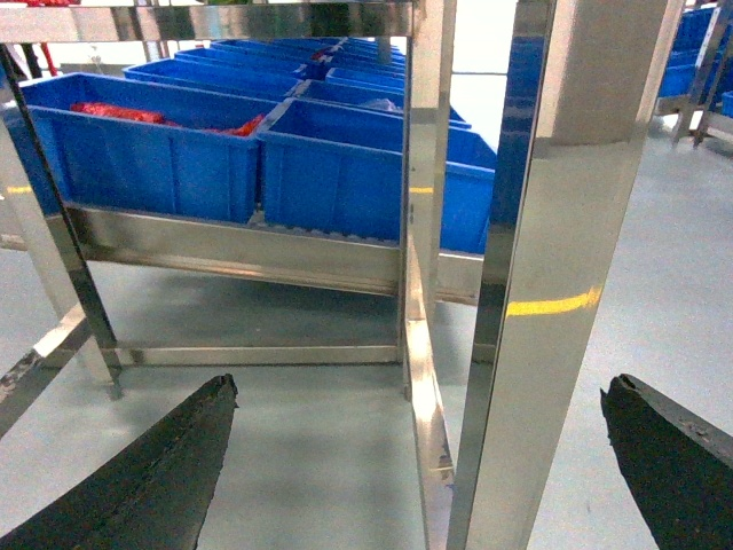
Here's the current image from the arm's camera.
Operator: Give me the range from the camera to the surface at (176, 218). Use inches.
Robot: Close to 32.3 inches.
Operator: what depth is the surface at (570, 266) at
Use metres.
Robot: Estimated at 0.180 metres.
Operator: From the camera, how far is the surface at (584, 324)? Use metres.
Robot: About 0.193 metres from the camera.
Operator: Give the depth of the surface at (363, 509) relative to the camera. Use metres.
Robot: 0.690 metres or so.
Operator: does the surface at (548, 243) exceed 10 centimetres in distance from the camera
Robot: Yes.
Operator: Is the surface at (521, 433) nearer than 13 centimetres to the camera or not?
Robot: No.
